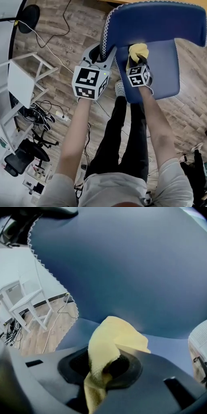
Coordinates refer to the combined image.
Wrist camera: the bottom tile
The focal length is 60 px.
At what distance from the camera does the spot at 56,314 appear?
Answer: Somewhere near 78.8 cm.
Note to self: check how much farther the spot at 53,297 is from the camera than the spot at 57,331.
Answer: Estimated 57.8 cm.
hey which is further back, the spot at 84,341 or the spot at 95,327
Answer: The spot at 95,327 is deeper.
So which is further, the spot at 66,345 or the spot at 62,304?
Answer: The spot at 62,304, I'd say.
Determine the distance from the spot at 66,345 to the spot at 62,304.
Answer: Estimated: 113.9 cm.
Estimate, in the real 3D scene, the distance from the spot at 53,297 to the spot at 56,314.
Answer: Close to 67.2 cm.
